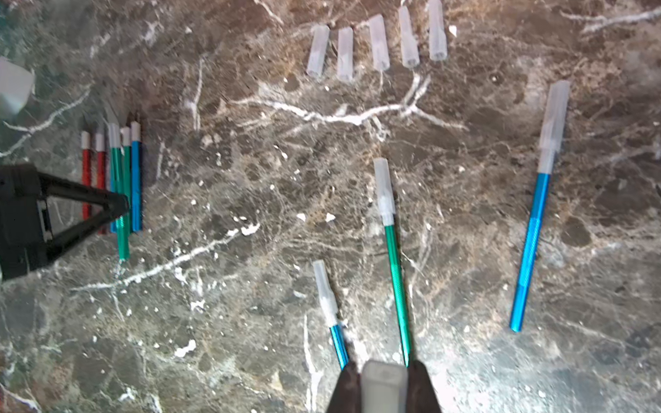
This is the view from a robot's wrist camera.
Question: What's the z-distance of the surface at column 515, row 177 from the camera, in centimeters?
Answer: Around 20.2 centimeters.

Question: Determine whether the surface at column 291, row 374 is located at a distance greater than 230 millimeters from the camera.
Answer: yes

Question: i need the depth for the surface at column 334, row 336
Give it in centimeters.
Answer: Maybe 25.8 centimeters.

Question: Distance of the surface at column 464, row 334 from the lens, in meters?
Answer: The camera is 0.217 meters from the surface at column 464, row 334.

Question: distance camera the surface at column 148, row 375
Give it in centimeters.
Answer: Depth: 38.3 centimeters.

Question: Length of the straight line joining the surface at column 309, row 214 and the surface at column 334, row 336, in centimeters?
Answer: Best guess: 9.4 centimeters.

